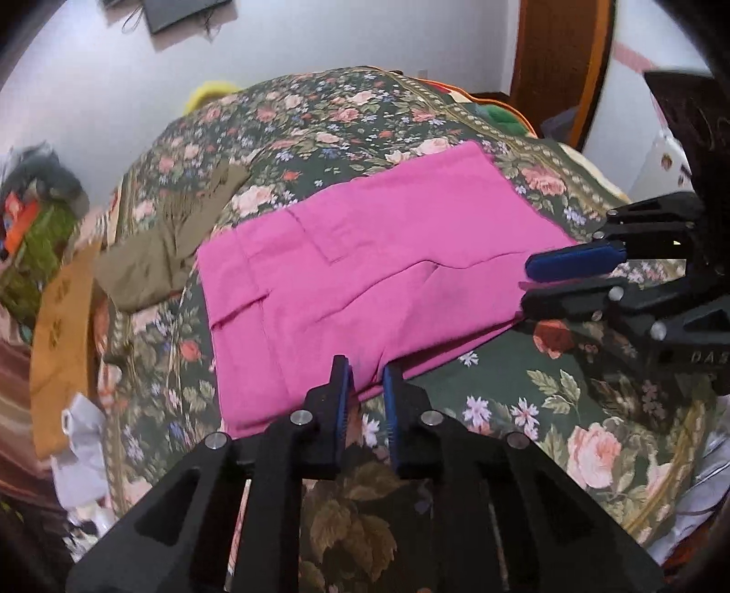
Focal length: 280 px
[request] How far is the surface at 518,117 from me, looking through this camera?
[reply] 0.398m
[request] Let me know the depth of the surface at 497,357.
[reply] 0.125m
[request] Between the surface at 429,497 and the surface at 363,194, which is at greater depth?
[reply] The surface at 363,194
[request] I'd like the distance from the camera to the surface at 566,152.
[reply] 0.288m
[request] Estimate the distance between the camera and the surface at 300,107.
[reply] 0.518m
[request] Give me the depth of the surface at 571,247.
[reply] 0.120m
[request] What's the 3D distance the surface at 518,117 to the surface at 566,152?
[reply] 0.171m
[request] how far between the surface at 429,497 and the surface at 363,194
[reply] 0.256m
